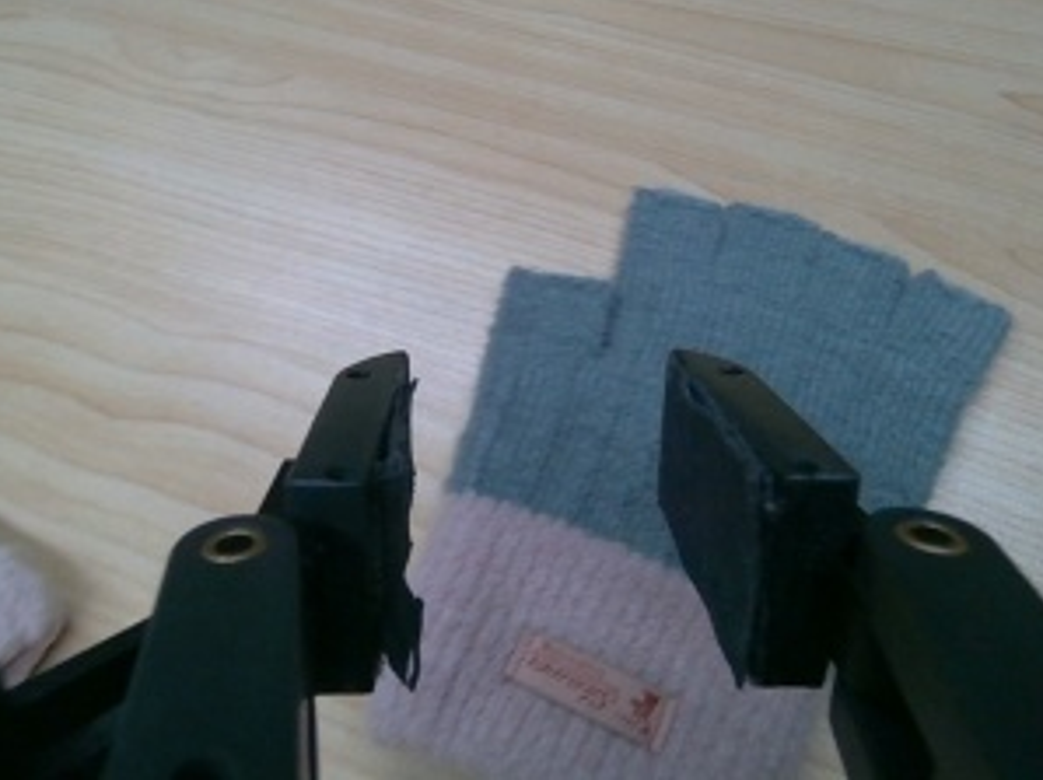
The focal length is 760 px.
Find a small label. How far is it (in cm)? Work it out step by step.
Position in the image: (551, 666)
Opposite edges: (518, 651), (665, 725)
Apparent size = √((665 − 518)² + (725 − 651)²) = 165 px
Physical size ≈ 3.3 cm
Distance = focal length × physical size / apparent size = 760 × 3.3 / 165 = 15.2 cm
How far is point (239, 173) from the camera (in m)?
0.239
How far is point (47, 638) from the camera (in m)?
0.171
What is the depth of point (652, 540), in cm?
17.3
